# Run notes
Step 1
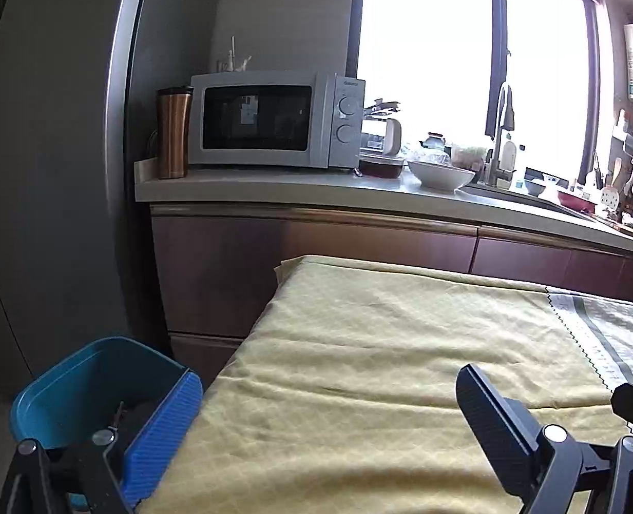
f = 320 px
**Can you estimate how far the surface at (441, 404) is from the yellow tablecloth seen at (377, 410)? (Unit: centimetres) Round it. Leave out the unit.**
5

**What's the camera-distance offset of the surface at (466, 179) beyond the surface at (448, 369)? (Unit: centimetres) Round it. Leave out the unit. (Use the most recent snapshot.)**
48

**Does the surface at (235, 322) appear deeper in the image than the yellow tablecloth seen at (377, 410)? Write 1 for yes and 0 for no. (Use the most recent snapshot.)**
1

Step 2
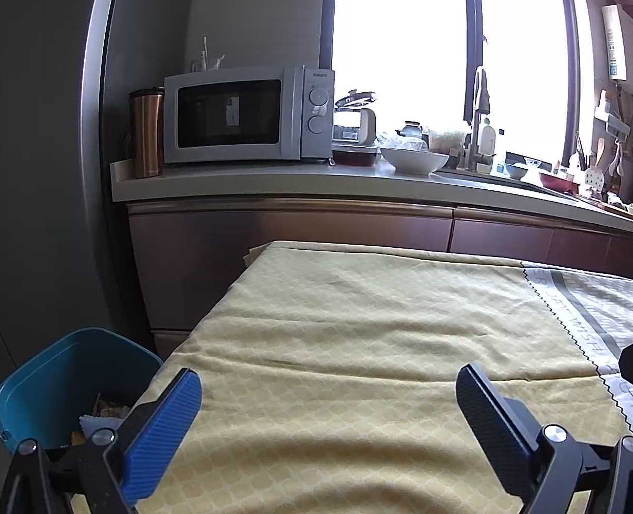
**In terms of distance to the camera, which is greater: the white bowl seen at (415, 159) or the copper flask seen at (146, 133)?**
white bowl

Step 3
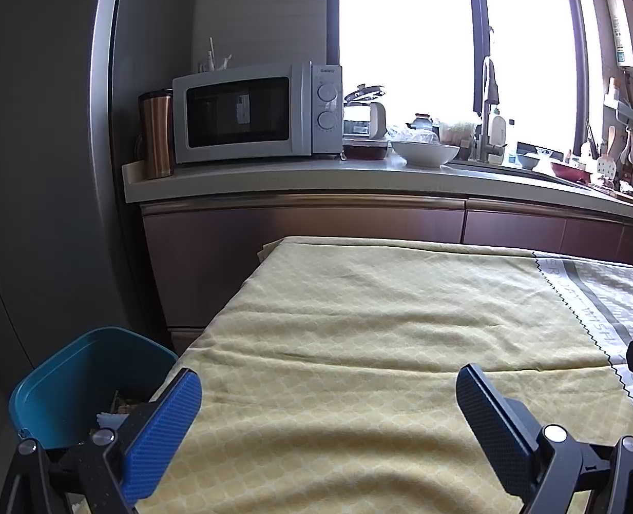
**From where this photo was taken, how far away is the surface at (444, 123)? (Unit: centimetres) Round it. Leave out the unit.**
104

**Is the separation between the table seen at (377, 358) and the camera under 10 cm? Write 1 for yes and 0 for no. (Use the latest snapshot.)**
0

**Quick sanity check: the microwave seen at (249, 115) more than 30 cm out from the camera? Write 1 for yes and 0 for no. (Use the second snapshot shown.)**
1

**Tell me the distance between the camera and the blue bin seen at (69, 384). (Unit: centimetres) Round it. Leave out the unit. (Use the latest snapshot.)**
29

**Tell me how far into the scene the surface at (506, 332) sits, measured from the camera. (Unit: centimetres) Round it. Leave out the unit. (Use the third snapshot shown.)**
25

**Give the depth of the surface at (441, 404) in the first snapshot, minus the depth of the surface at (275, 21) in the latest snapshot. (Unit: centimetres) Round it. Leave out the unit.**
-73

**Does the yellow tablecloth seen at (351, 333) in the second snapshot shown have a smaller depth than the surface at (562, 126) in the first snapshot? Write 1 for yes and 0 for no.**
1

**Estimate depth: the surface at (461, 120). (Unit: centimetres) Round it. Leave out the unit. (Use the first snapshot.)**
119

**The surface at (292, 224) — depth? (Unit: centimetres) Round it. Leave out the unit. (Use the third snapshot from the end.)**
63

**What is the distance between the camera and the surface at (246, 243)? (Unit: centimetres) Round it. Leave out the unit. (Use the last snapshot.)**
67

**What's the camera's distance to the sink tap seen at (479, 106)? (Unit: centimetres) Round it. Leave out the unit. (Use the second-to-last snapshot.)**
85

